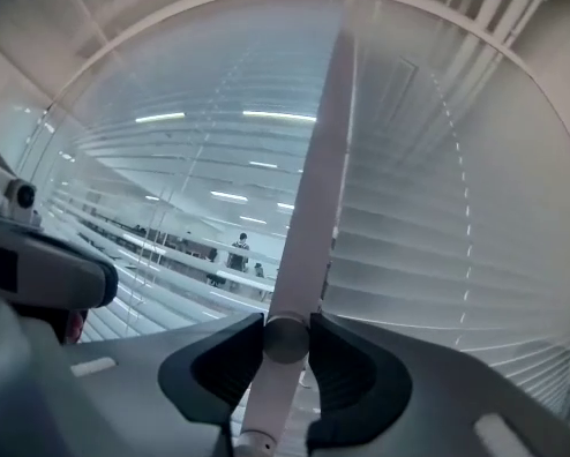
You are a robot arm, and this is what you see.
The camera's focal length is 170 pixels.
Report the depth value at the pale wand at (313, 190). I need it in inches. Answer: around 5.3 inches
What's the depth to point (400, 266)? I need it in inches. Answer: around 5.5 inches
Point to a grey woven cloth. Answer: no grey woven cloth in this image
